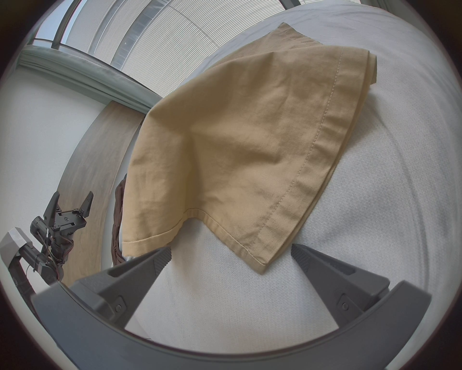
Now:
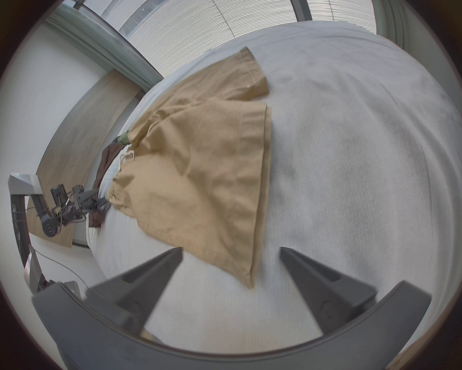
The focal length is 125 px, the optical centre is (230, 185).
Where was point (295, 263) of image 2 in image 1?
on the gripper
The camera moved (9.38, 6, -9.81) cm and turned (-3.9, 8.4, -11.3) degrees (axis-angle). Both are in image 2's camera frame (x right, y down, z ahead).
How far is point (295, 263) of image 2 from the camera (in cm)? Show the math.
In image 1: it moves with the camera, so can't triangulate
Depth by eye ≈ 7.0 cm
